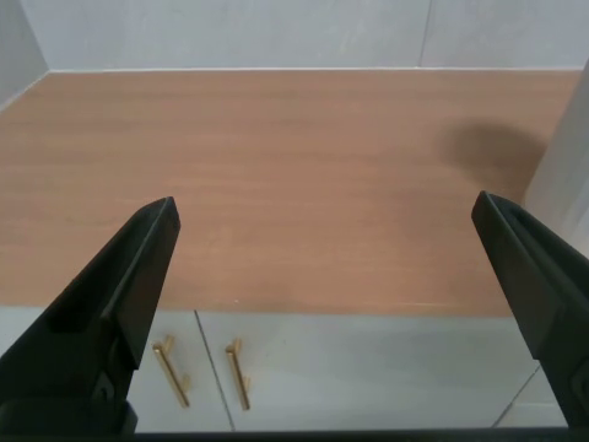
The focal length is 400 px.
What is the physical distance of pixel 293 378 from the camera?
0.50 metres

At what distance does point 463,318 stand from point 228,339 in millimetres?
239

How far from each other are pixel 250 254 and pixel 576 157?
338 millimetres

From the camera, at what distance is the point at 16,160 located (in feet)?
1.95

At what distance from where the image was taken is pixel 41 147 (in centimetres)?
61.9

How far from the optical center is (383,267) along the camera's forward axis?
419 millimetres

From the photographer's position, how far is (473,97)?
0.72m

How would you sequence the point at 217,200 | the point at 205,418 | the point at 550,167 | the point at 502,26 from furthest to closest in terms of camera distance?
the point at 502,26
the point at 205,418
the point at 217,200
the point at 550,167

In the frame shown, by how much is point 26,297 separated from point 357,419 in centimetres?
48.0

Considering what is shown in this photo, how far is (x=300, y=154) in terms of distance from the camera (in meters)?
0.59

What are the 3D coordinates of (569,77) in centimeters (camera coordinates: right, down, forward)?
(54.7, -28.4, 77.4)

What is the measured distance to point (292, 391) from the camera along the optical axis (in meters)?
0.53

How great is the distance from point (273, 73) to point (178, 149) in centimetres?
31.9

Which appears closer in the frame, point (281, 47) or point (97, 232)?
point (97, 232)

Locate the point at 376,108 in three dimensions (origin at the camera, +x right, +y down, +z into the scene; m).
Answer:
(0.142, -0.195, 0.688)

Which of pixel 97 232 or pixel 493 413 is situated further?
pixel 493 413

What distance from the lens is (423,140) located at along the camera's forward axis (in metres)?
0.61

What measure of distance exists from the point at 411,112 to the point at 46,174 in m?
0.58

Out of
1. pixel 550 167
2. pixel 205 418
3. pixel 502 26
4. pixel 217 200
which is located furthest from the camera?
pixel 502 26

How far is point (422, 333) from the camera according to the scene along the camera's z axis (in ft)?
1.33

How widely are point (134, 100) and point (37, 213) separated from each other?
0.32m

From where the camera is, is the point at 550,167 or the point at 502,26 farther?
the point at 502,26

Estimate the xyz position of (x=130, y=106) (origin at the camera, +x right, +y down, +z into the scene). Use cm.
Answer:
(-29.5, -20.7, 71.5)
